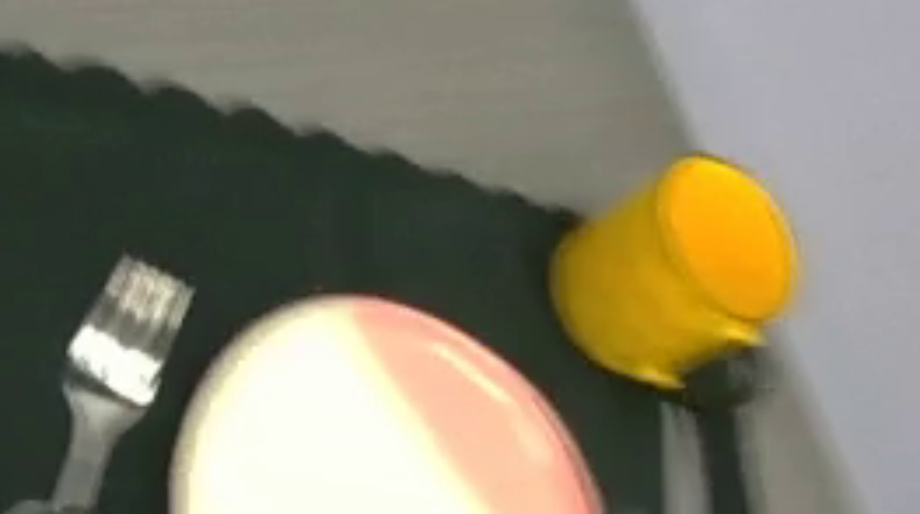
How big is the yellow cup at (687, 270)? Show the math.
Real size ≈ 11.6 cm
Edge pixels: (578, 343), (779, 209)
Size in pixels = √((779 - 578)² + (343 - 209)²) = 242 px
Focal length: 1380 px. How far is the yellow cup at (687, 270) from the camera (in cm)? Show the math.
Depth = focal length × real size / size in pixels = 1380 × 11.6 / 242 = 66.1 cm
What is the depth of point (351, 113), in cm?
67.3
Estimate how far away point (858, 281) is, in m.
0.799
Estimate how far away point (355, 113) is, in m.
0.675
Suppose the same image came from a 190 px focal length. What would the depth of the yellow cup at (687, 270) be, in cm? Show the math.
Depth = focal length × real size / size in pixels = 190 × 11.6 / 242 = 9.1 cm
